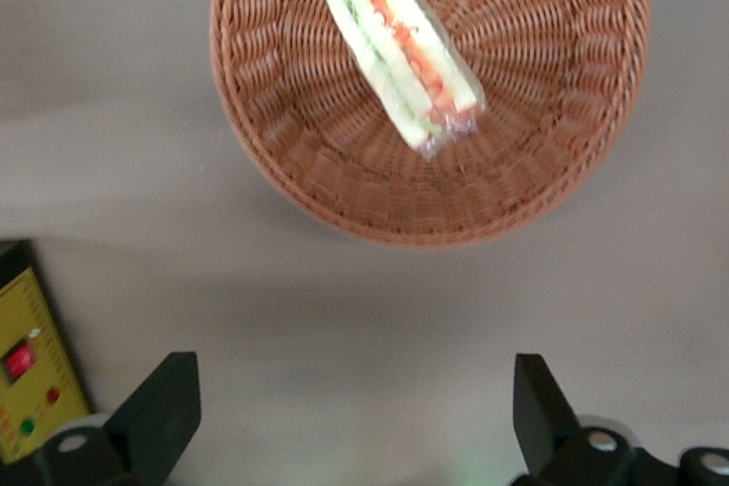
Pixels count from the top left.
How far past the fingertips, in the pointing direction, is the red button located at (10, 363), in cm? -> about 25.5cm
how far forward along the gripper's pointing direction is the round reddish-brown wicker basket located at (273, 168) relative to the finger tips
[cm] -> about 23.8cm
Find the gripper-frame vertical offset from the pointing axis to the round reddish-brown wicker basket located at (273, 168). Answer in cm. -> up: 2.8cm
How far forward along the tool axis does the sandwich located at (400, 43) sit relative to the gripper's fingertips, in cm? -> about 17.7cm
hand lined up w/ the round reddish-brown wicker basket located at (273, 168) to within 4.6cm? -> no
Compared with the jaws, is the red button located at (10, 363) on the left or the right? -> left
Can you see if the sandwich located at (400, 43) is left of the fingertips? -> no
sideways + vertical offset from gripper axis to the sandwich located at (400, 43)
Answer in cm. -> right: 1.3cm, then up: 11.1cm
